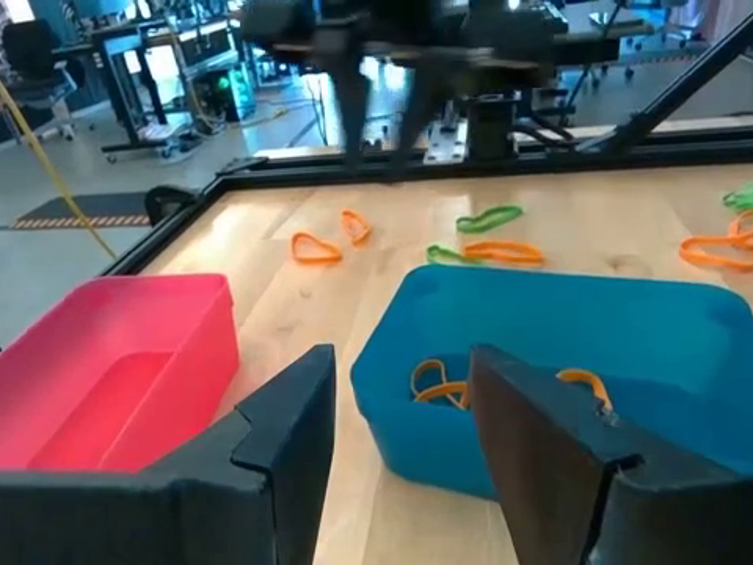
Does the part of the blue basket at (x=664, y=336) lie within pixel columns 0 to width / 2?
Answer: No
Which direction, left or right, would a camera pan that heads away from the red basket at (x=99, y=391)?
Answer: Right
